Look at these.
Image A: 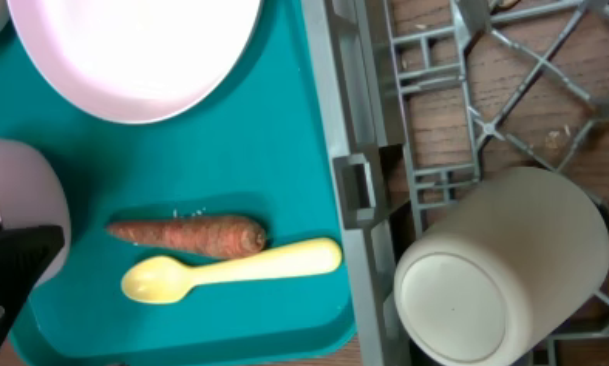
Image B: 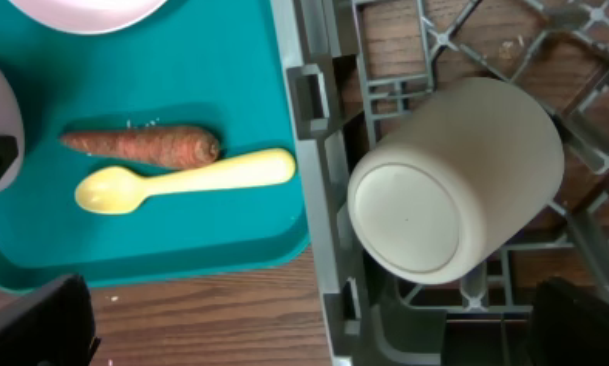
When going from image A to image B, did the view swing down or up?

Down.

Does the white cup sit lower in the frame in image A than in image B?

Yes.

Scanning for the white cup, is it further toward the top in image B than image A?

Yes.

